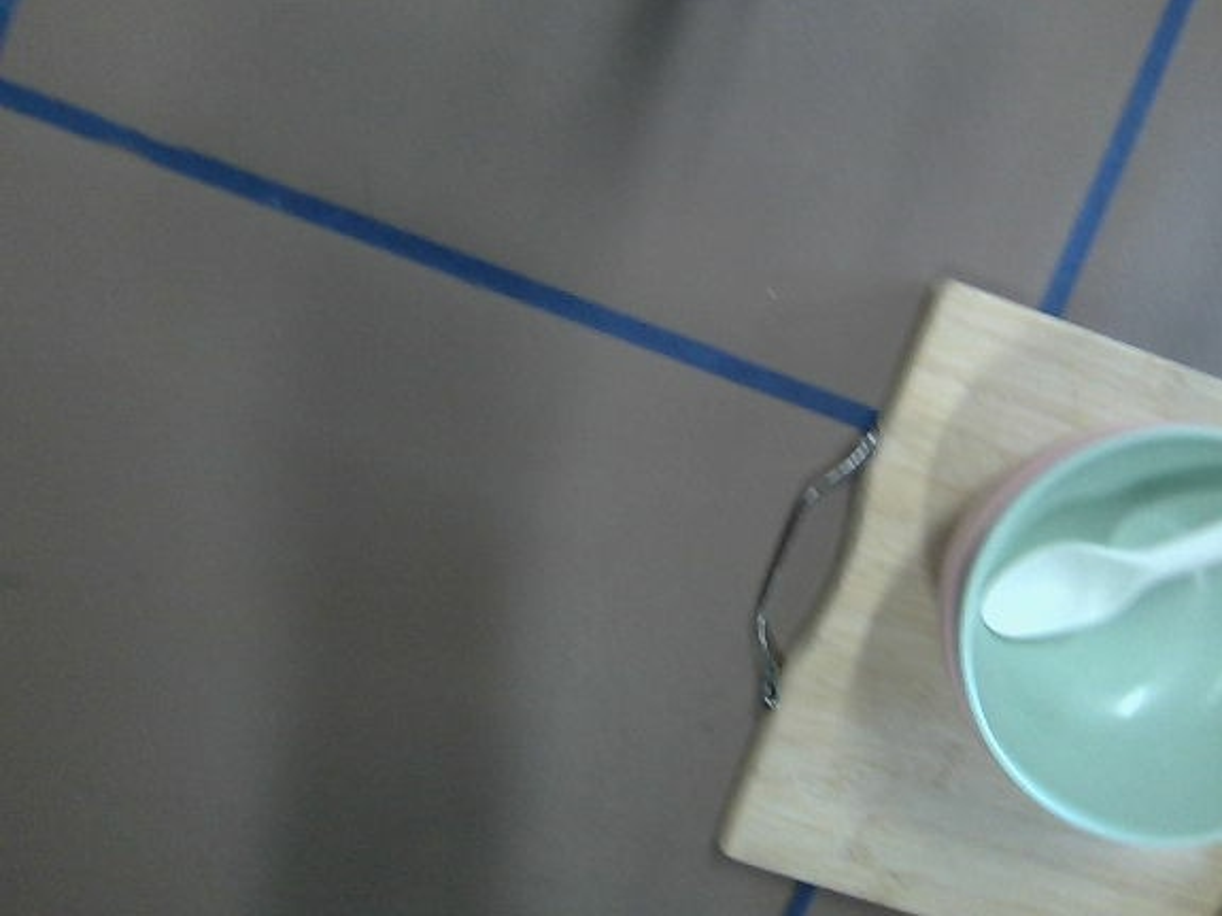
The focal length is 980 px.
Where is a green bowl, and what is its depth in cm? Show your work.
Position in the image: (1178, 723)
Endpoints: (1159, 428), (1159, 844)
Size in the image = 844 − 428 = 416 px
Physical size ≈ 14.6 cm
Depth = focal length × physical size / size in the image = 980 × 14.6 / 416 = 34.4 cm
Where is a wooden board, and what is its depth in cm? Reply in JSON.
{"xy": [872, 798], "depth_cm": 39.4}
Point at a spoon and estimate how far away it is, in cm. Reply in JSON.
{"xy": [1070, 585], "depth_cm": 36.5}
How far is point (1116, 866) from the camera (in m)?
0.403
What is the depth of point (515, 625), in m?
0.378
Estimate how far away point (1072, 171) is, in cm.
37.9
